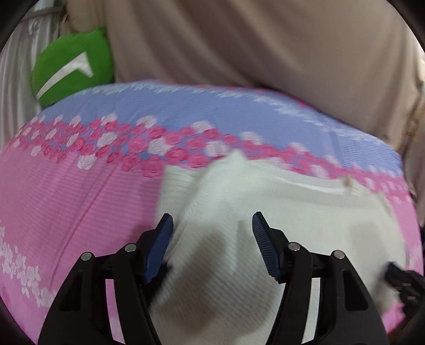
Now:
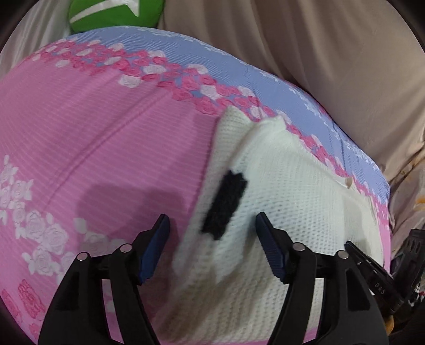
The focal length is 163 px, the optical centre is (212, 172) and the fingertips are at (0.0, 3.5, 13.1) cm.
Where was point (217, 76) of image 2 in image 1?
[168, 121]
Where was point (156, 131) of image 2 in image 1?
[110, 213]
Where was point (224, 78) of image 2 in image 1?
[176, 121]
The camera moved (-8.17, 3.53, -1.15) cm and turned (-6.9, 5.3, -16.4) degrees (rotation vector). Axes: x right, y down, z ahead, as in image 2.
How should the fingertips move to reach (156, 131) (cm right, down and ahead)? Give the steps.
Match in image 1: (110, 213)
Lens distortion: too large to triangulate
Estimated depth ≈ 16.2 cm
Right of the camera ≈ -5.9 cm
Down from the camera ≈ -4.4 cm
From the fingertips = (right, down, depth) − fingertips = (-5.9, -4.4, 16.2) − (0.0, 3.5, 13.1) = (-5.9, -7.9, 3.1) cm
Would closing now pinch that exact spot? no
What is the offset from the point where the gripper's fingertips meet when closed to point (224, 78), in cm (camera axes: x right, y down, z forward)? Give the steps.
Match in image 1: (176, 121)
Lens distortion: too large to triangulate
Estimated depth ≈ 26.8 cm
Right of the camera ≈ 2.4 cm
Down from the camera ≈ -17.5 cm
From the fingertips = (right, down, depth) − fingertips = (2.4, -17.5, 26.8) − (0.0, 3.5, 13.1) = (2.4, -21.0, 13.7) cm
Would closing now pinch that exact spot? no
